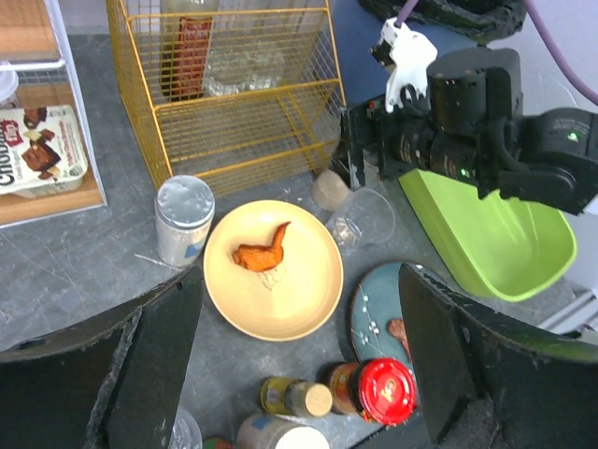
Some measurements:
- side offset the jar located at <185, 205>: left by 11.5 centimeters
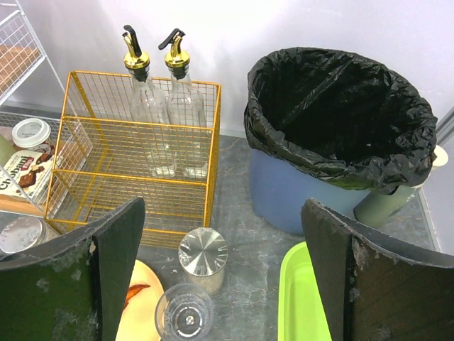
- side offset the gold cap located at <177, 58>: left by 6.0 centimeters
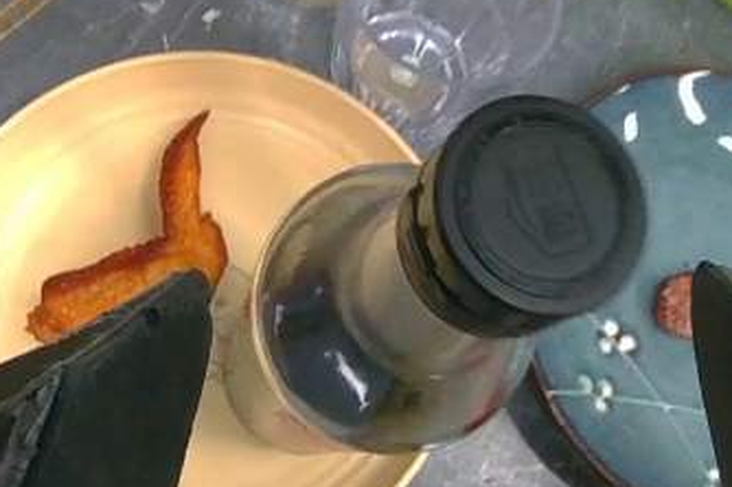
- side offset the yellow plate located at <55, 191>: left by 15.3 centimeters
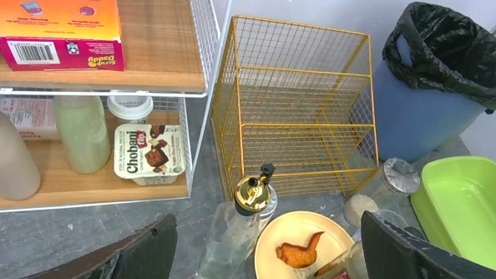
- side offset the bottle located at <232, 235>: left by 4.0 centimeters
